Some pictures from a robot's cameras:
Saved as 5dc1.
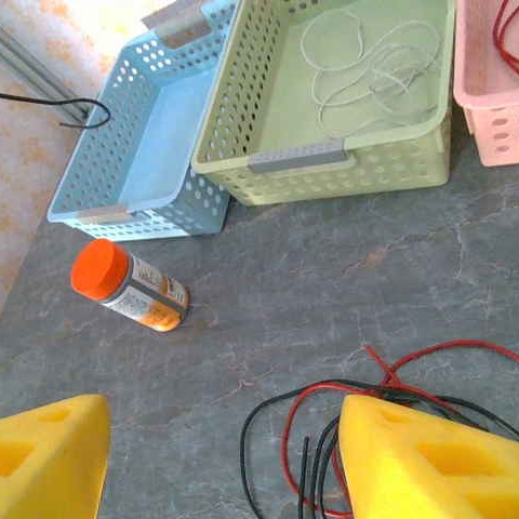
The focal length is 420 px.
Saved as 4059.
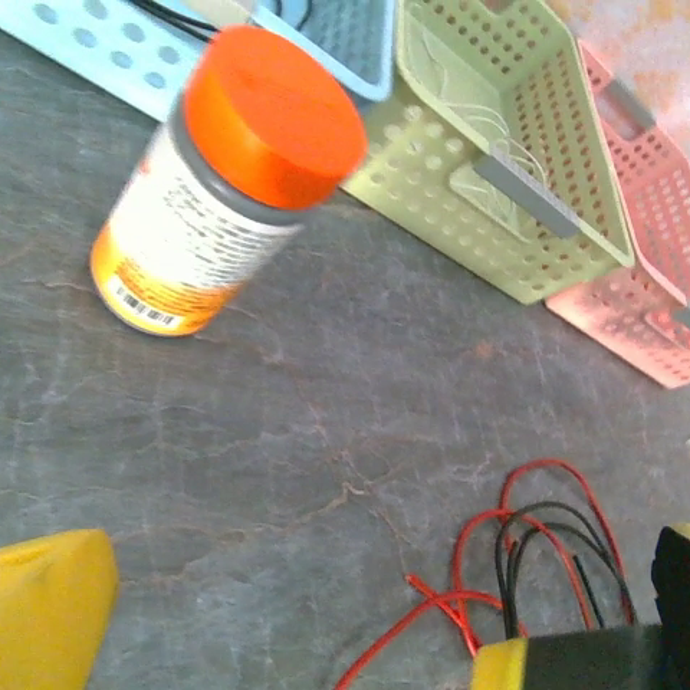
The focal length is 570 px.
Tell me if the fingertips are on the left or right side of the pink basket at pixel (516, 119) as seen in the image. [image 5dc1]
Left.
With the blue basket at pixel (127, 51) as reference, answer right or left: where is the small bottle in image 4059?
Right.
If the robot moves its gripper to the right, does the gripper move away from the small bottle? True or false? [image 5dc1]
True.
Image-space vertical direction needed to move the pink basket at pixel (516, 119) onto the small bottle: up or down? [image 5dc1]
Down.
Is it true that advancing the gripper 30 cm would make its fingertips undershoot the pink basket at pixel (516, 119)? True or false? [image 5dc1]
False.
